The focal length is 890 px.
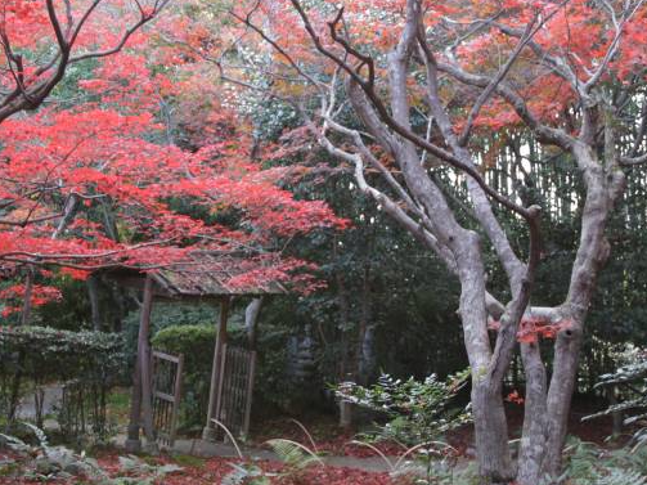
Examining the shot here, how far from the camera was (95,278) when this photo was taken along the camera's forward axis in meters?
15.3

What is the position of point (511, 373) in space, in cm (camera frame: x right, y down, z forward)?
(283, 197, 1370)

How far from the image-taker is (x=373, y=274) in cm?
1335

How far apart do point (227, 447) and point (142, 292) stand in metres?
2.37

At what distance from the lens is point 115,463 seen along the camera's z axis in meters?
9.51

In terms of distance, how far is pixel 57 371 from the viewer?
10.2 m

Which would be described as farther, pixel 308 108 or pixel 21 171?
pixel 308 108

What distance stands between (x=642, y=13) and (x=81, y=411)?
24.6 ft

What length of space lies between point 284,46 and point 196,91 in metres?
3.87

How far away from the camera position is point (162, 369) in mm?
11527

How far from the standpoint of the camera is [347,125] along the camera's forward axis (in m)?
12.8

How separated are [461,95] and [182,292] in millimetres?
4331

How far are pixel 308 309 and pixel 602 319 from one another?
422cm

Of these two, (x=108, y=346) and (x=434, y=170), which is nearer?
(x=108, y=346)

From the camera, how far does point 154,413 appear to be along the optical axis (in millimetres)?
11221

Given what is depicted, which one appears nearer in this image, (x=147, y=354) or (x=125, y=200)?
(x=125, y=200)

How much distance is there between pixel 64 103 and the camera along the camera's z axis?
1352cm

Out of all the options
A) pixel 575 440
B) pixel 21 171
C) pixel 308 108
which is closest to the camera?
pixel 21 171

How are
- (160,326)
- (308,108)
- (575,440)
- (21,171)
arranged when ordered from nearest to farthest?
(21,171) → (575,440) → (308,108) → (160,326)

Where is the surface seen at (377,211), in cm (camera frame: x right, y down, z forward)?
(79, -46, 1309)

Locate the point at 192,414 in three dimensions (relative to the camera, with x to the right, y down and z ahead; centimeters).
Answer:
(-188, 245, 1279)

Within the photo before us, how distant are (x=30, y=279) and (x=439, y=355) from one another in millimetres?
6151

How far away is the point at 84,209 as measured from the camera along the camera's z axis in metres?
14.5
